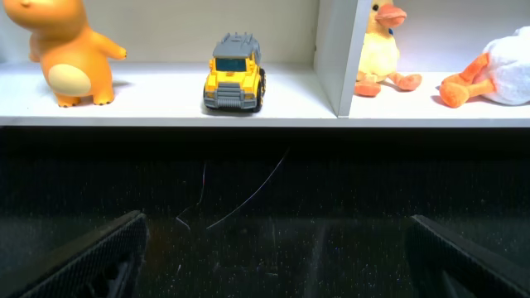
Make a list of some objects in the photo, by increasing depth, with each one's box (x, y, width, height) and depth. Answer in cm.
yellow toy truck: [204, 33, 62, 80]; 27.1 cm
orange dinosaur figurine: [3, 0, 124, 108]; 27.9 cm
white plush toy: [440, 26, 90, 82]; 29.5 cm
yellow duck plush toy: [355, 0, 67, 97]; 33.7 cm

